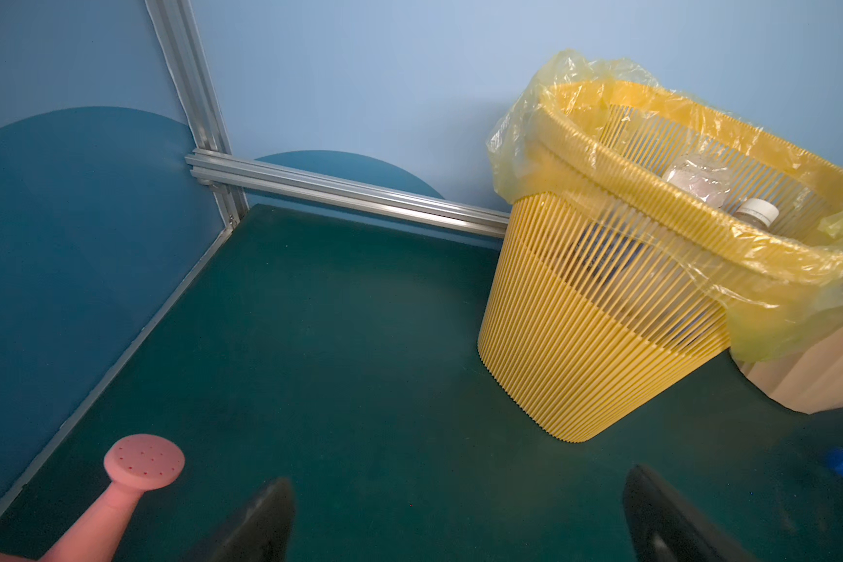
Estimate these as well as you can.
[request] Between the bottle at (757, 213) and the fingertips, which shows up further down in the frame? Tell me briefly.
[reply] In the frame, the fingertips appear further down.
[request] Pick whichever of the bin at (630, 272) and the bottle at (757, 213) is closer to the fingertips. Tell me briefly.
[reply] Looks like the bin.
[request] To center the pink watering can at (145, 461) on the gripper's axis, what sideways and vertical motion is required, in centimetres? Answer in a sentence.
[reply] Move 19.9 cm left and 9.6 cm down.
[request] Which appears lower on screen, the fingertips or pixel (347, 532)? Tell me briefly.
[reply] Pixel (347, 532) is lower in the image.
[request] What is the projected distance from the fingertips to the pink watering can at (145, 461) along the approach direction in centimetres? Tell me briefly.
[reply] Approx. 8.8 cm.
